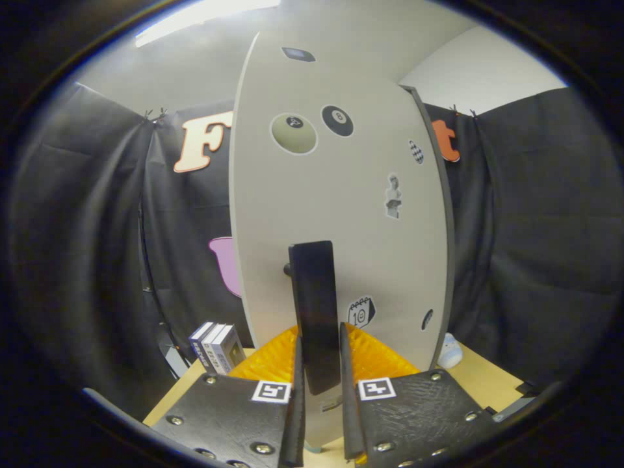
Question: What distance is pixel (168, 315) from the camera at?
[A] 1553 millimeters [B] 708 millimeters
Answer: B

Question: What distance is pixel (459, 309) from the camera at?
[A] 742 millimeters [B] 1629 millimeters
Answer: A

Question: What distance is pixel (471, 340) from the camera at?
[A] 356 millimeters [B] 175 millimeters [C] 726 millimeters [D] 86 millimeters
Answer: C

Question: What distance is pixel (459, 118) from the camera at?
[A] 699 millimeters [B] 1170 millimeters
Answer: A

Question: What distance is pixel (166, 183) from the camera at?
[A] 293 millimeters [B] 443 millimeters [C] 670 millimeters
Answer: C

Question: What distance is pixel (194, 181) from the camera at?
[A] 462 millimeters [B] 1375 millimeters [C] 956 millimeters [D] 665 millimeters
Answer: D

